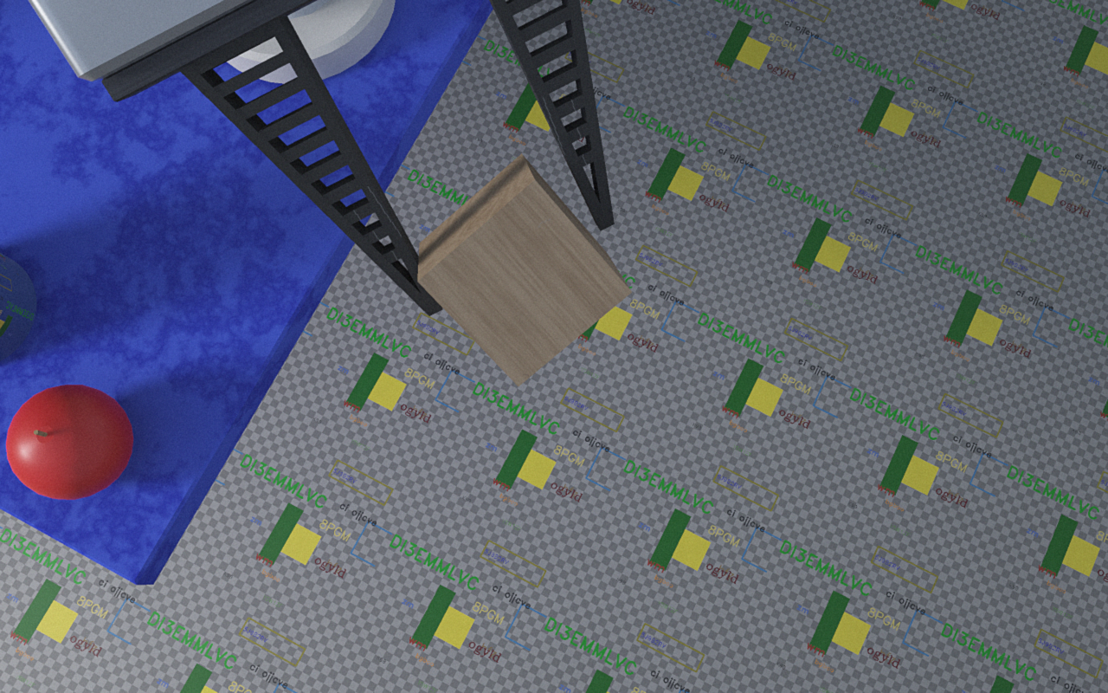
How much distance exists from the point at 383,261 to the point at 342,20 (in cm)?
42.9

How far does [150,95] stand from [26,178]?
9.5cm

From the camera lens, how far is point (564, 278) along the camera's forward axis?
254 millimetres

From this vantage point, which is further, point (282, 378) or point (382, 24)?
point (282, 378)

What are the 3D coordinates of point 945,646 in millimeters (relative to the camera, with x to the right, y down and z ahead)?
(475, 364, 1219)

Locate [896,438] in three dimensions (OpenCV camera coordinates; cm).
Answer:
(43.4, 11.7, 127.4)

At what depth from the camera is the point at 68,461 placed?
554 mm

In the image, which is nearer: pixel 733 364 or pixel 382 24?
pixel 382 24

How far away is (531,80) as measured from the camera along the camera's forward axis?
0.249 metres

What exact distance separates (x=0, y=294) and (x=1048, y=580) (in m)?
1.180

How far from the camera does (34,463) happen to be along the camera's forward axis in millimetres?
553

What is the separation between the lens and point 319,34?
63.6cm

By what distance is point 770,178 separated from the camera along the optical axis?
1351mm

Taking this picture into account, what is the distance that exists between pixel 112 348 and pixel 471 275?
0.454 m

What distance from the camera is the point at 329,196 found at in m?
0.254

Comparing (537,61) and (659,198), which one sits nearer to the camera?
(537,61)

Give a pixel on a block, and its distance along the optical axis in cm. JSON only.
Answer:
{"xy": [519, 271], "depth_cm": 25.2}

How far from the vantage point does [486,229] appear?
24.8 centimetres
